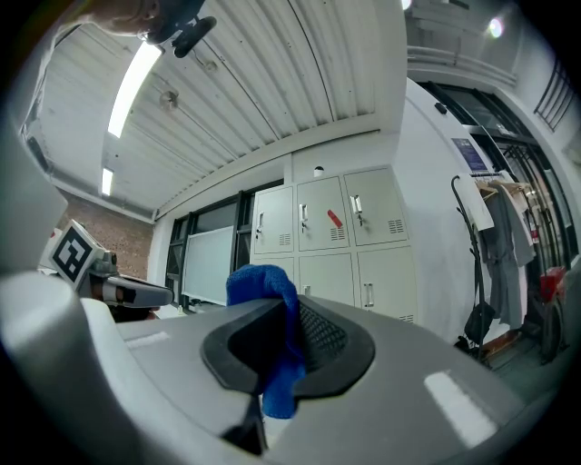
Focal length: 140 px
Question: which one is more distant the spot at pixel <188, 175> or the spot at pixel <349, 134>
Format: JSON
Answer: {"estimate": "spot at pixel <188, 175>"}

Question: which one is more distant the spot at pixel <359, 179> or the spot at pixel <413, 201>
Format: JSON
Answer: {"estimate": "spot at pixel <413, 201>"}

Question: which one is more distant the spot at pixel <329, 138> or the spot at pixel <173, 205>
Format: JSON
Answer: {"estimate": "spot at pixel <173, 205>"}

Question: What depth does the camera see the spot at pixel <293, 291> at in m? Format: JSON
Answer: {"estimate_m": 0.10}

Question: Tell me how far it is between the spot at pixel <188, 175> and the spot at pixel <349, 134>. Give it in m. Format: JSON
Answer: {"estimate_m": 2.61}

